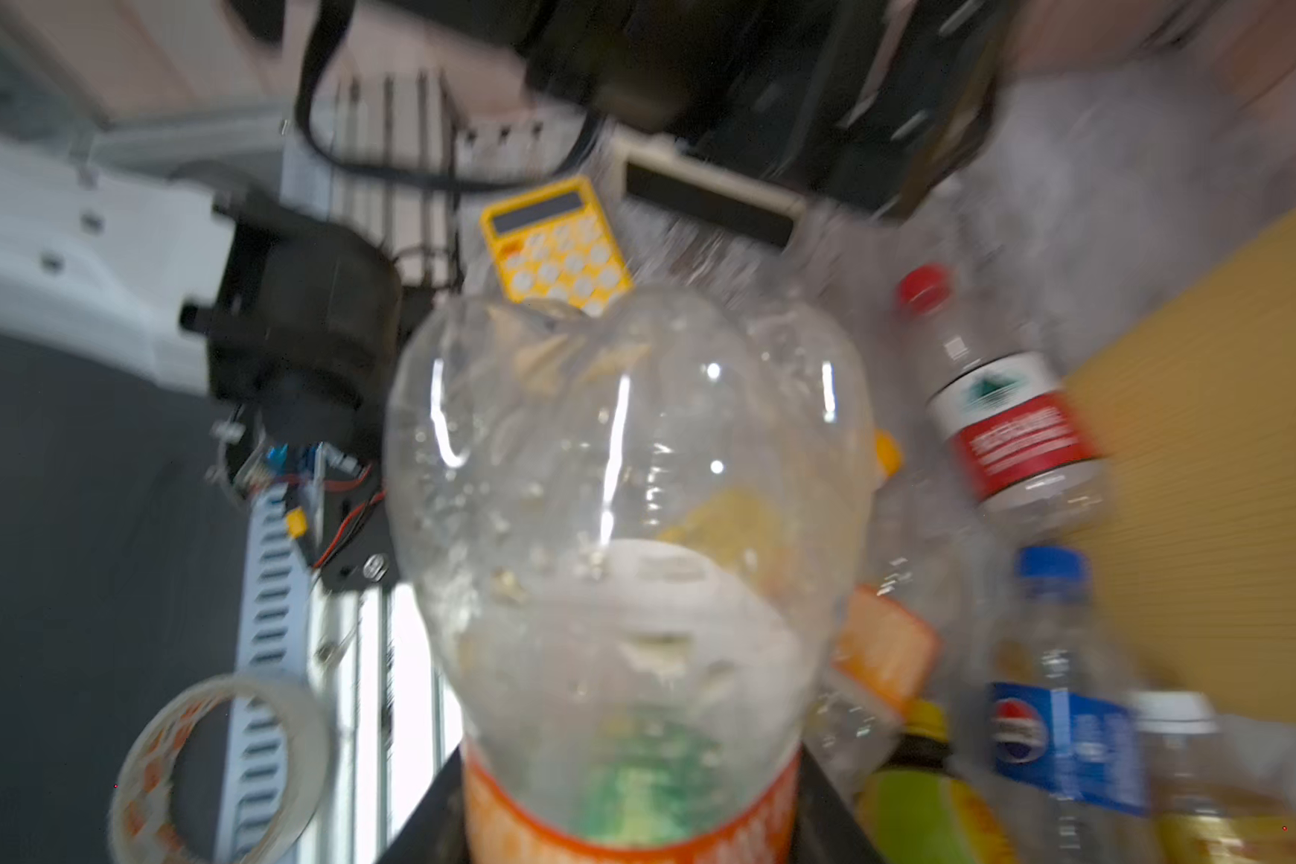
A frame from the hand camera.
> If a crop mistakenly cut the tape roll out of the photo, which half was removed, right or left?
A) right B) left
B) left
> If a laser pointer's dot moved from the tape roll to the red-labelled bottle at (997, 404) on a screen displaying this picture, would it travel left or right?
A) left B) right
B) right
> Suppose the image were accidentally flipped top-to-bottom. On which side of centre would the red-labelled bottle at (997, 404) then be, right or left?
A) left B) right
B) right
